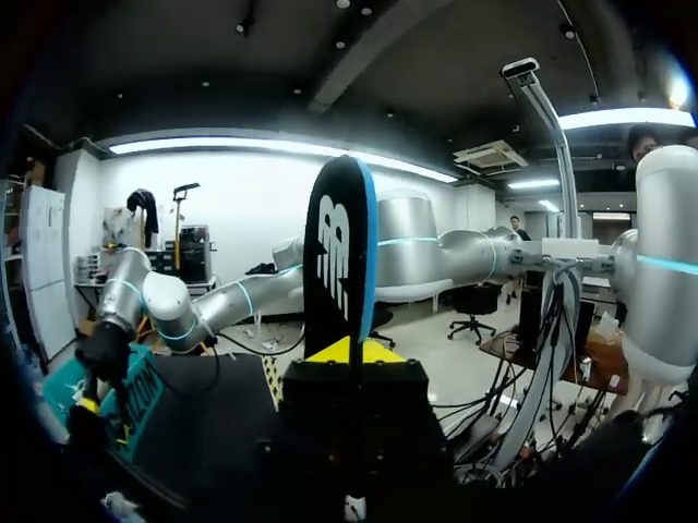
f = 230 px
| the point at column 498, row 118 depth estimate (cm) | 252.9 |
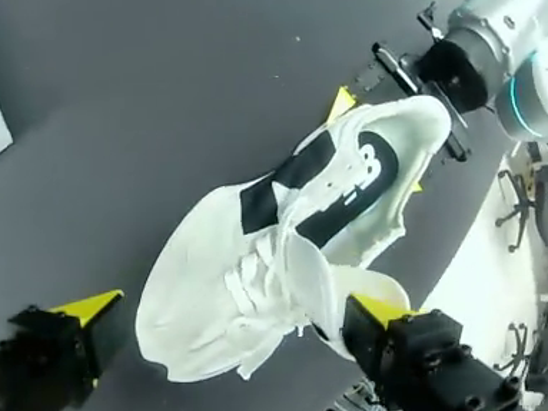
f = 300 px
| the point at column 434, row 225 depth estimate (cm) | 35.6 |
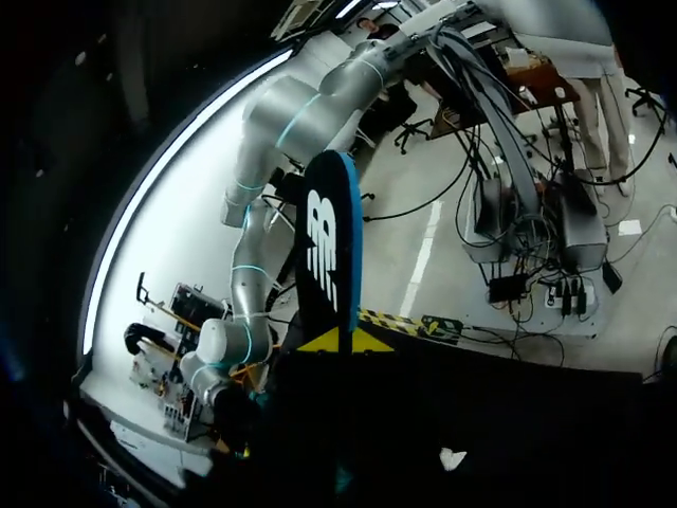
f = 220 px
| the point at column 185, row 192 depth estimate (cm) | 238.4 |
